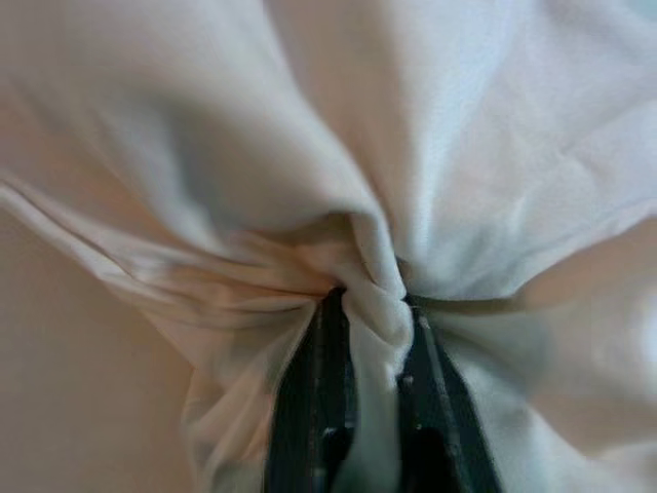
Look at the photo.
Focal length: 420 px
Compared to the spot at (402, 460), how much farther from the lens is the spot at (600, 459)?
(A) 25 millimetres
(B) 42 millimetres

(A) 25 millimetres

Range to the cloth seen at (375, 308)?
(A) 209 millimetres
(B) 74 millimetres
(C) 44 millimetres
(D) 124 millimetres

(B) 74 millimetres

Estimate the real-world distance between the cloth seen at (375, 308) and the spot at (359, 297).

3 millimetres

